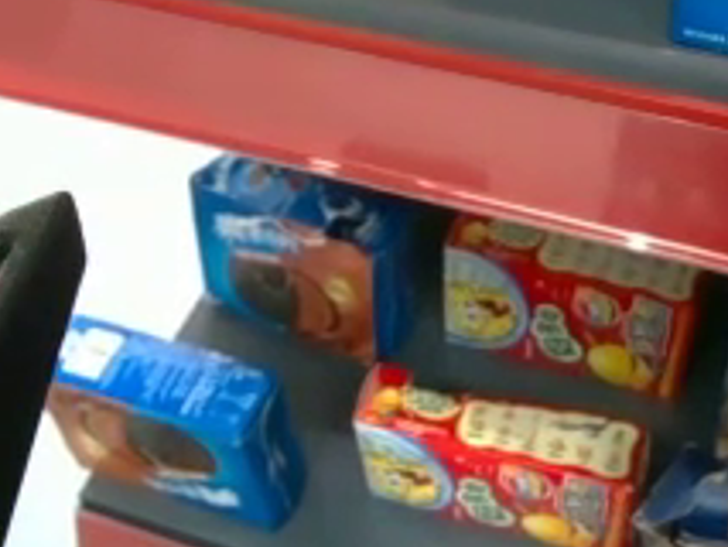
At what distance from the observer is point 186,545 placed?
61.5 cm

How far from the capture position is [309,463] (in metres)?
0.64

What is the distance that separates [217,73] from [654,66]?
11.7 cm

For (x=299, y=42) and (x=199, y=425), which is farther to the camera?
(x=199, y=425)

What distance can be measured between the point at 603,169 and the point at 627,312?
350 millimetres

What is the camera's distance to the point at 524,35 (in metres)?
0.28

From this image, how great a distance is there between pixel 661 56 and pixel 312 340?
0.45m

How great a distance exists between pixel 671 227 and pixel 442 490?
34.1 cm

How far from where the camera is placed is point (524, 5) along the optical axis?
0.921ft

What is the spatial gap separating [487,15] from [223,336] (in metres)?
0.45

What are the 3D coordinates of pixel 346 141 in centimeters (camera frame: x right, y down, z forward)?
(-0.4, -3.6, 30.5)

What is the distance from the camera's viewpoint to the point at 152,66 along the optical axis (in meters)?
0.32

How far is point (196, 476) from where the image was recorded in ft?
1.96

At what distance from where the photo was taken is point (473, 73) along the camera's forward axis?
0.28 m

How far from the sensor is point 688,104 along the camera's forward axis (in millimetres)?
262

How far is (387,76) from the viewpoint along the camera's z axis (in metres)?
0.29

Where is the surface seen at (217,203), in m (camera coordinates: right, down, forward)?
(-0.082, -0.040, 0.648)

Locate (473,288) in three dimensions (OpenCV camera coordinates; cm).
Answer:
(6.5, 0.9, 64.9)

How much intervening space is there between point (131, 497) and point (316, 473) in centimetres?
10.3
